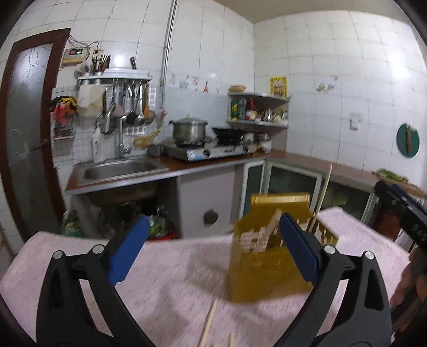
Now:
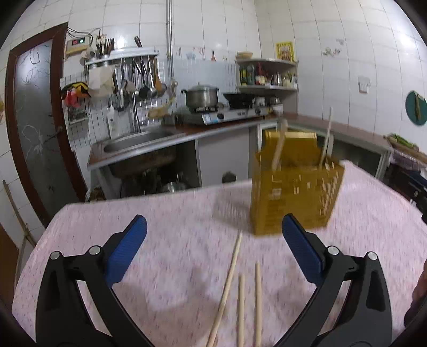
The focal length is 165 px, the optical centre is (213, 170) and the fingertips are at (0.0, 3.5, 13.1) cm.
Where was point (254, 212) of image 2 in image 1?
[232, 276]
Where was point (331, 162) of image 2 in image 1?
[323, 229]
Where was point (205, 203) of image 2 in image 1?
[179, 262]
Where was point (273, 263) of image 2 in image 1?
[248, 334]
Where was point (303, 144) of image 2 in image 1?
[294, 208]
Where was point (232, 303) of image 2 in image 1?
out of view
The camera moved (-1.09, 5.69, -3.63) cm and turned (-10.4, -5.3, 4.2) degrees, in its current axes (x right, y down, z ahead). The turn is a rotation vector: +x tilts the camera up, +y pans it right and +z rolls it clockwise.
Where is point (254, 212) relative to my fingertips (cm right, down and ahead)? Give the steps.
Same point in image 1: (232, 276)
Lens distortion: too large to triangulate
Depth by eye: about 26.4 cm
Right of the camera: about 7.0 cm
Down from the camera: about 7.1 cm
From the fingertips = (right, down, depth) - fingertips = (7.0, 7.1, 26.4) - (0.0, 3.5, 13.1) = (7.0, 3.6, 13.3) cm
Between the fingers? no
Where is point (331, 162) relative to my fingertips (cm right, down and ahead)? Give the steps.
Same point in image 1: (323, 229)
Lens distortion: too large to triangulate
Depth by eye: about 24.3 cm
Right of the camera: about 21.3 cm
Down from the camera: about -1.3 cm
From the fingertips = (right, down, depth) - fingertips = (21.3, -1.3, 24.3) - (0.0, 3.5, 13.1) = (21.3, -4.8, 11.2) cm
Between the fingers? no
